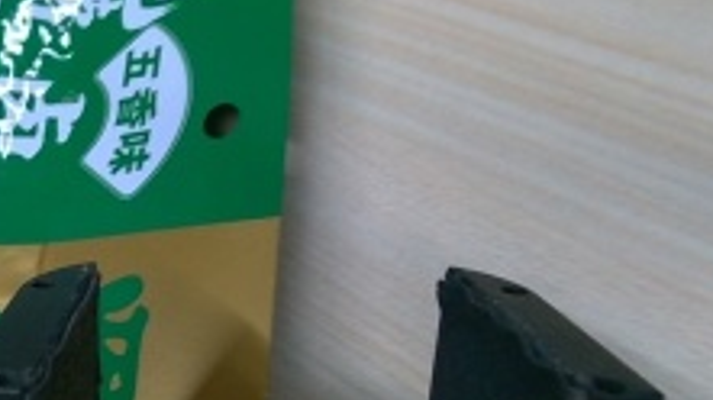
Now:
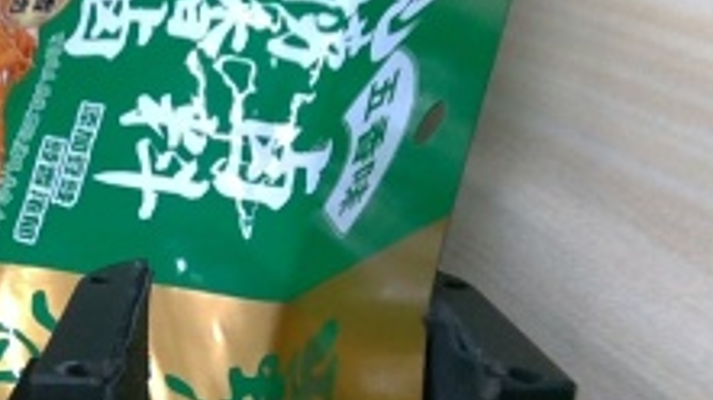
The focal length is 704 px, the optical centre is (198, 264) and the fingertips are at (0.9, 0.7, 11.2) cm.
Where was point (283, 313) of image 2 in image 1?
[40, 254]
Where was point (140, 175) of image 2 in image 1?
out of view
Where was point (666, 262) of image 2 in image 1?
[368, 177]
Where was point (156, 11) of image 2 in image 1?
out of view
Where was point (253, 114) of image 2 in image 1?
[5, 71]
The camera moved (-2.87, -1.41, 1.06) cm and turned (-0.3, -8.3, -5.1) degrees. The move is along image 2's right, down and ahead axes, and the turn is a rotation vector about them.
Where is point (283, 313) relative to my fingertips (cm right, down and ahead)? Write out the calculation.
In image 1: (40, 254)
Lens distortion: small
Corrected for the turn = (40, 254) rotated by (0.3, 8.3, 5.1) degrees = (146, 241)
Disparity in x = 146 - 283 = -137 px
Pixels from centre = 146 - 198 = -52 px
Depth = (focal length · move right - pixels from centre · move ahead) / disparity = (704 · (-2.87) - (-52) · 1.06) / (-137) = (-2020.48 - (-55.12)) / (-137) = -1965.36 / (-137) = 14.3 cm
Right of the camera = (x - centre x) · depth / focal length = (283 - 198) · 14.3 / 704 = 1.7 cm
Down from the camera = (y - centre y) · depth / focal length = (313 - 264) · 14.3 / 704 = 1.0 cm
Offset = (right, down, depth) - fingertips = (1.7, 1.0, 14.3) - (0.9, 0.7, 11.2) = (0.8, 0.3, 3.1) cm
Between the fingers? no
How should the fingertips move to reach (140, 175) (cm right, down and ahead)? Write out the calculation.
In image 1: out of view, so can't triangulate
Estimated depth ≈ 15.9 cm
Right of the camera = (x - centre x) · depth / focal length = (140 - 198) · 15.9 / 704 = -1.3 cm
Down from the camera = (y - centre y) · depth / focal length = (175 - 264) · 15.9 / 704 = -2.0 cm
Offset = (right, down, depth) - fingertips = (-1.3, -2.0, 15.9) - (0.9, 0.7, 11.2) = (-2.2, -2.7, 4.7) cm
Between the fingers? no
